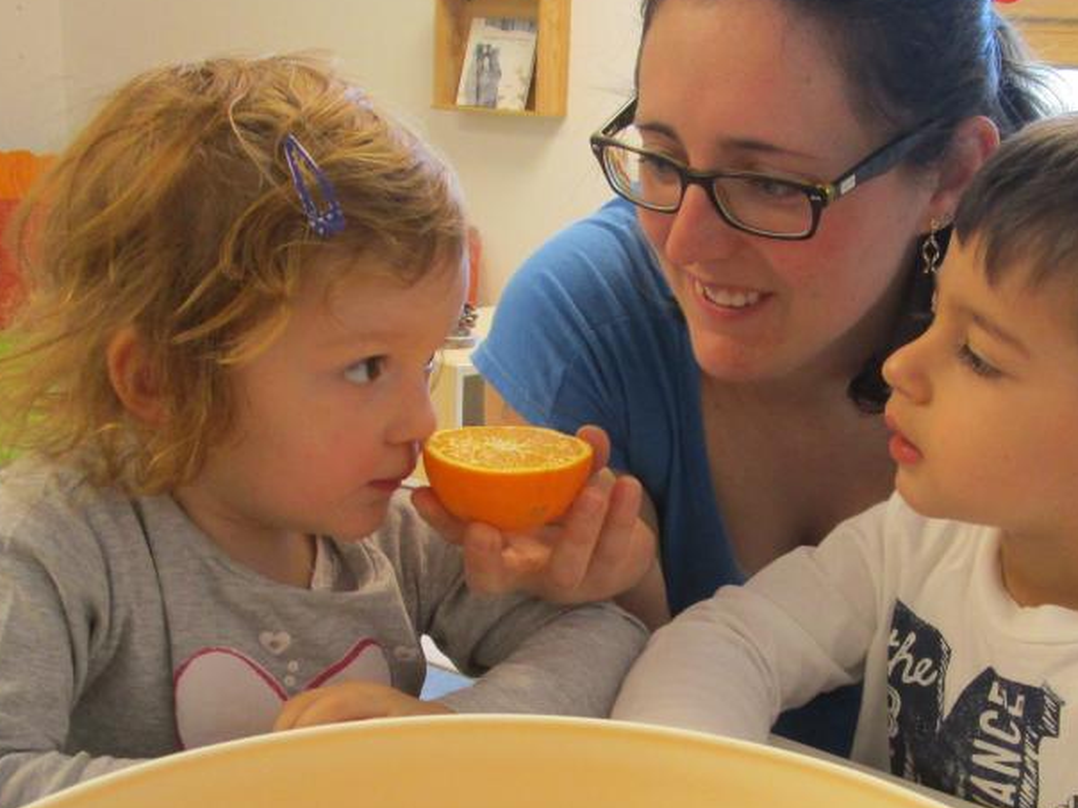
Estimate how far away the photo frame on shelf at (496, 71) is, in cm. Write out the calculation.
Edge pixels: (496, 18), (496, 112)
Physical size ≈ 30.3 cm
Size in the image = 112 - 18 = 94 px
Focal length ≈ 1390 px
Depth = focal length · physical size / size in the image = 1390 · 30.3 / 94 = 448.1 cm
